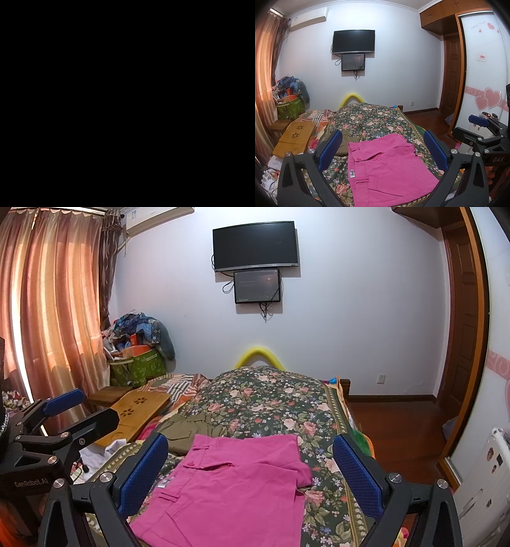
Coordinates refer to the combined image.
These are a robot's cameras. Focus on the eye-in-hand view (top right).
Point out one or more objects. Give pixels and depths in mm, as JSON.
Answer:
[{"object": "bed", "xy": [376, 121], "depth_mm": 765}]

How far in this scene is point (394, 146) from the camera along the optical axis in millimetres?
432

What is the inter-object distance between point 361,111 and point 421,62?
5.522 ft

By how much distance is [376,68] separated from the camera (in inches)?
65.51

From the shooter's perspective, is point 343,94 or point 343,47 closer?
point 343,47

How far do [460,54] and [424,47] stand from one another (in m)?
0.842

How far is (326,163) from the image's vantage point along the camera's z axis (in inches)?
2.62

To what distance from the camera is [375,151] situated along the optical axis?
42.3 centimetres

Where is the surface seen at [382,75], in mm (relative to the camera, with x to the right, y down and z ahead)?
(-13, -491, 1733)

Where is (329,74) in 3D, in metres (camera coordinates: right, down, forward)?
(-0.923, -0.484, 1.463)

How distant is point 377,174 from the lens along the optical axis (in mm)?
283

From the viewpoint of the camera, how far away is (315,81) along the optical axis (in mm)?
1413

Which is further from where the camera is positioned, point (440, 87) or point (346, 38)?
point (440, 87)

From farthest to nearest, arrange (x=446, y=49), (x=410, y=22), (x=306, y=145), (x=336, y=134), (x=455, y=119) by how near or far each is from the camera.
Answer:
(x=446, y=49)
(x=410, y=22)
(x=455, y=119)
(x=306, y=145)
(x=336, y=134)

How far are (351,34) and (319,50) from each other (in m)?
0.630

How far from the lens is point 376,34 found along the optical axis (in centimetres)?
144.6

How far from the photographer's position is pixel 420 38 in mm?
1680

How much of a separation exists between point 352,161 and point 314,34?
2.017 m
